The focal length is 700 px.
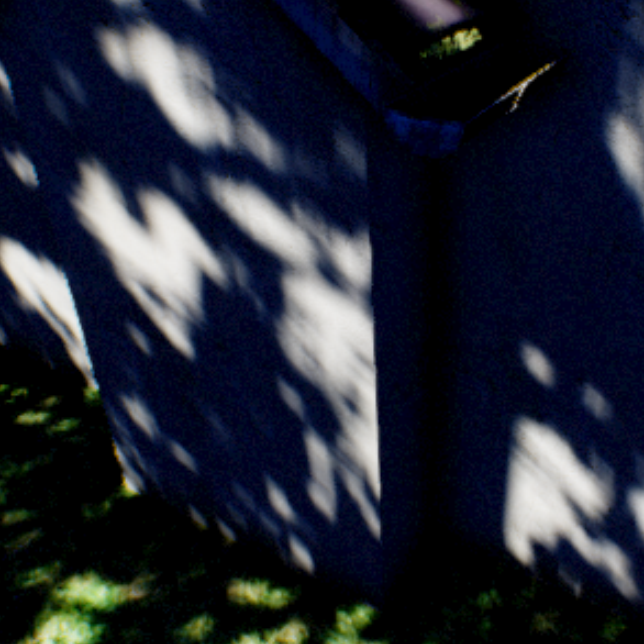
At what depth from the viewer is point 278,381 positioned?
364 centimetres

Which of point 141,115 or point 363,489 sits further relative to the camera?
point 363,489

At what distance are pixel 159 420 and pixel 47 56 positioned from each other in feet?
6.97

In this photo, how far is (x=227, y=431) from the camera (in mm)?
4151

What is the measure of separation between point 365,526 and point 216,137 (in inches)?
84.0

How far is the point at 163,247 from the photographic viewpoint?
361cm

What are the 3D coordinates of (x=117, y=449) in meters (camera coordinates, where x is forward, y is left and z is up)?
(5.02, 1.25, -0.78)

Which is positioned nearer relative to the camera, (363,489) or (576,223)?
(576,223)

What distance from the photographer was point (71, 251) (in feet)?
13.5

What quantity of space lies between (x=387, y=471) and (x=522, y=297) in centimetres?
112

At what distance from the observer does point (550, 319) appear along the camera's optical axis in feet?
10.5

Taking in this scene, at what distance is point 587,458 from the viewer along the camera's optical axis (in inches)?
138

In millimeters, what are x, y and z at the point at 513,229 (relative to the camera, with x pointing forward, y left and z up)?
(3067, -875, 424)

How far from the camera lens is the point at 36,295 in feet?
19.3

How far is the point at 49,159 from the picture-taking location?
3.78 meters

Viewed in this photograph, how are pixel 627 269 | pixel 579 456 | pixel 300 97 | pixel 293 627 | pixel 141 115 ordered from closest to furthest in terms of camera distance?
pixel 300 97 < pixel 627 269 < pixel 141 115 < pixel 579 456 < pixel 293 627

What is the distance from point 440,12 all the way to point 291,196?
1019 mm

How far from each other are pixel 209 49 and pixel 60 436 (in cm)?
373

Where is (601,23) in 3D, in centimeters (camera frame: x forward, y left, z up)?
(237, -103, 112)

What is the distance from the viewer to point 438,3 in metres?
2.22

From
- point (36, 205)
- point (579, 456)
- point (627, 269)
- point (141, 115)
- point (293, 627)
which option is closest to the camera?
point (627, 269)

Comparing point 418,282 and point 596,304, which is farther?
point 418,282

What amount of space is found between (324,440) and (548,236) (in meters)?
1.53
